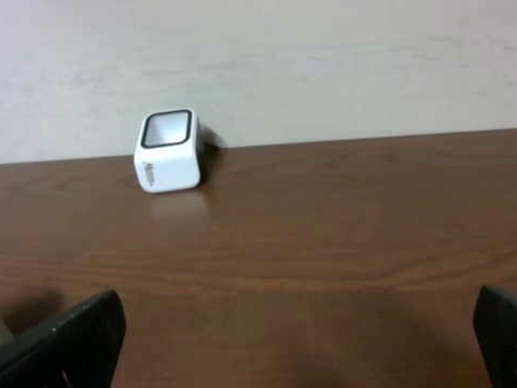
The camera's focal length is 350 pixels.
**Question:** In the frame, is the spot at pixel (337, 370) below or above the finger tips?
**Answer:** below

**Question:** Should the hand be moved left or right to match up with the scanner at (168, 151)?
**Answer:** left

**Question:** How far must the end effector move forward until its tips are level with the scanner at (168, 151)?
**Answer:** about 38.2 cm

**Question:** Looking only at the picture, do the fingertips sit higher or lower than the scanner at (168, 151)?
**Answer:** lower

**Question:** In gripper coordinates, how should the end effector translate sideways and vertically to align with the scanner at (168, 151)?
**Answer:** left 17.4 cm; down 7.5 cm

